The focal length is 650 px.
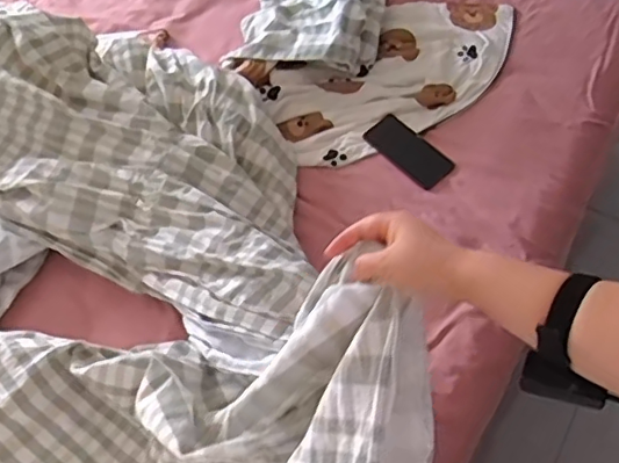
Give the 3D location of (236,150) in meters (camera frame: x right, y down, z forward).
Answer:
(-0.119, -0.134, 1.093)

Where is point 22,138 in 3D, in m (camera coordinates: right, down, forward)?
(-0.463, -0.151, 1.116)

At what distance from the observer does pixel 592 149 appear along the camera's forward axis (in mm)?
1108

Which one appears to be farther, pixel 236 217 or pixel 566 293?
pixel 236 217

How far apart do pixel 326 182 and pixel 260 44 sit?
1.006 ft

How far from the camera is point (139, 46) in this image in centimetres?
122.8

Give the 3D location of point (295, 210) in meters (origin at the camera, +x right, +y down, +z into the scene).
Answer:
(-0.022, -0.036, 1.115)

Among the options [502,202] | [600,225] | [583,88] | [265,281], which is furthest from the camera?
[600,225]

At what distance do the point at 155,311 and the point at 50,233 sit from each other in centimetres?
20.8

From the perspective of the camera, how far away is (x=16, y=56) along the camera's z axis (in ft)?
3.723

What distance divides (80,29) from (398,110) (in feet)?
1.951

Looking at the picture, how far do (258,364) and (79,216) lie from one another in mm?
397

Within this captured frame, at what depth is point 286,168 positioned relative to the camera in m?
1.118

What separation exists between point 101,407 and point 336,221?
442mm

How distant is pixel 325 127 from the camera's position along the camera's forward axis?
1200 mm

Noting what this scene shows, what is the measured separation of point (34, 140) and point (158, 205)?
0.267 meters

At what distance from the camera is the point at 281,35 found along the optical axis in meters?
1.219

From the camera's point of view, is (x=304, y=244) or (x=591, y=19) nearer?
(x=304, y=244)

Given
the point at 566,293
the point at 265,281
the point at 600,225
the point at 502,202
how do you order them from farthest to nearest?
the point at 600,225 > the point at 502,202 > the point at 265,281 > the point at 566,293

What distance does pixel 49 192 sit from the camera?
1035 millimetres

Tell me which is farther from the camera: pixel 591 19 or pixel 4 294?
pixel 591 19

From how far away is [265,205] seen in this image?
3.428 ft

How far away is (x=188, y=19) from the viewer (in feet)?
4.784
